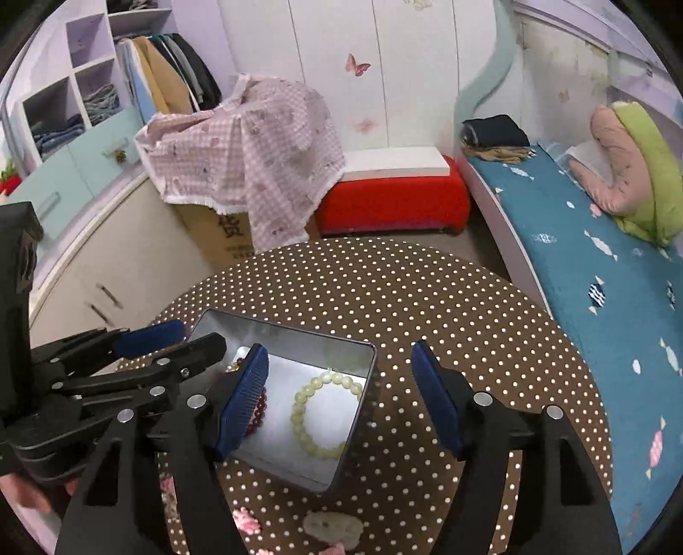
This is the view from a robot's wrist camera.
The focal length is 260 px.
Q1. In the actual world, the spot at 178,367 is how far from the spot at 385,118? Reply in plain English.
A1. They're about 150.5 cm apart.

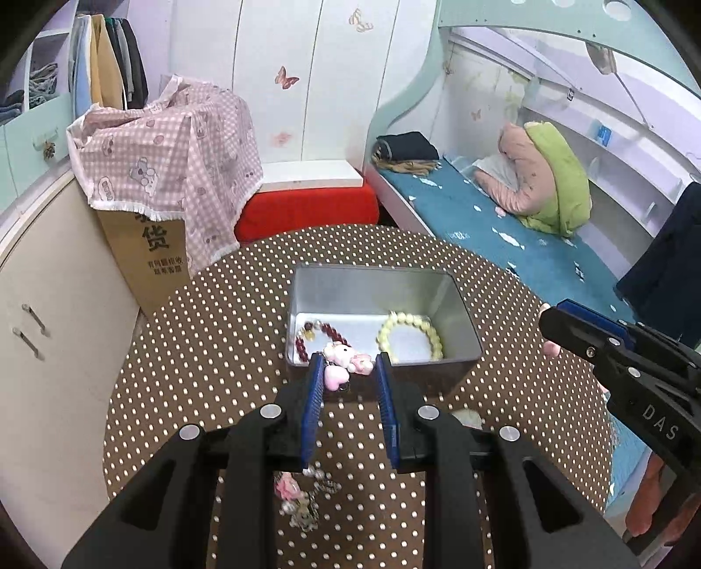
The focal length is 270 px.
Q2. In the actual world, the spot at 254,169 is how far from the spot at 386,143? Reply in plain English.
A2. They're about 69.9 cm apart.

